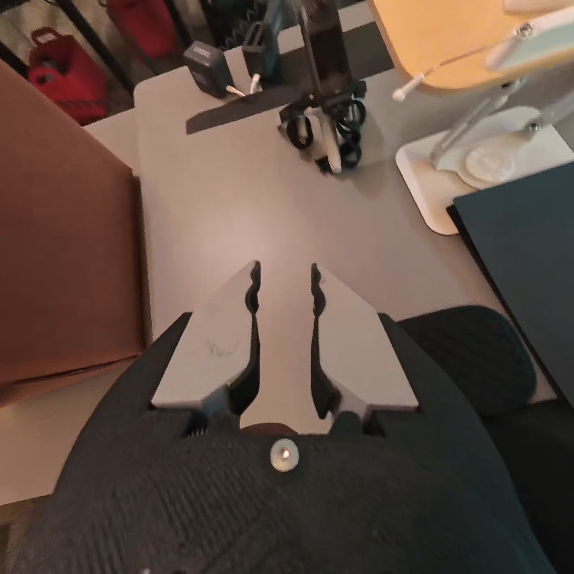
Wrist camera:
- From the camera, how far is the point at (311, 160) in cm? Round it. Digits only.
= 42
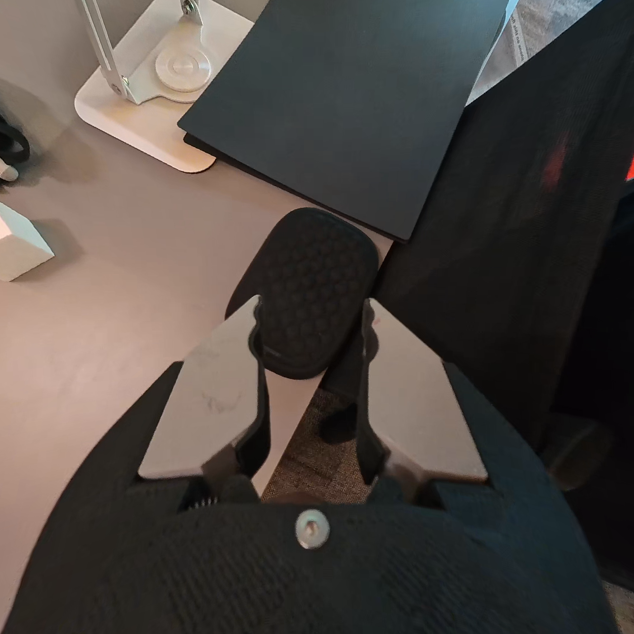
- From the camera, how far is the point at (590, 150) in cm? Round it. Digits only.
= 19
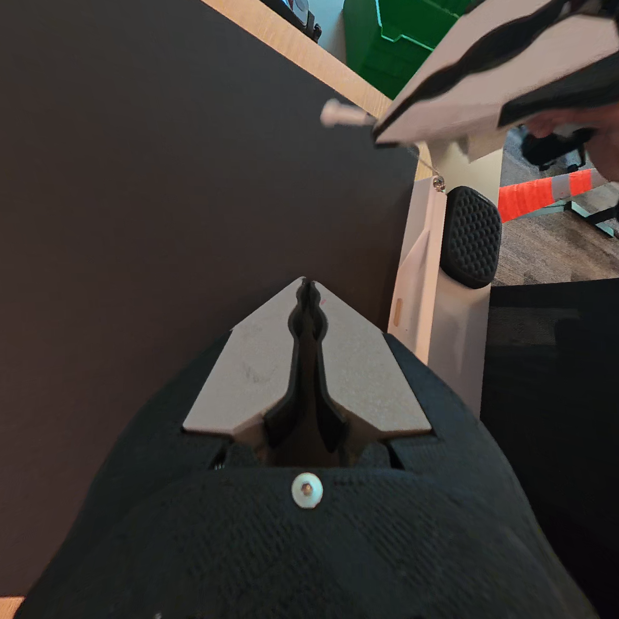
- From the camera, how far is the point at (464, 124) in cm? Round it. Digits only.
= 14
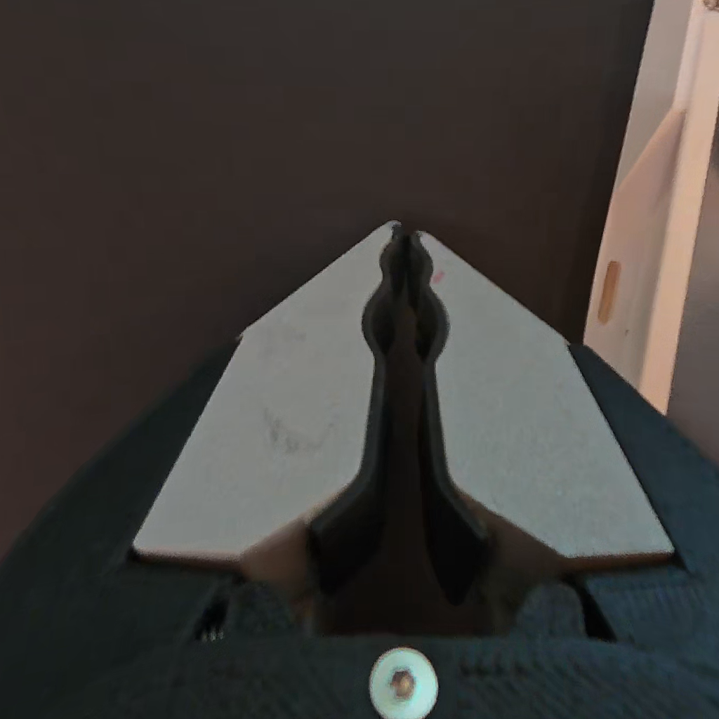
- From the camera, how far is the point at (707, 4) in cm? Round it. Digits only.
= 15
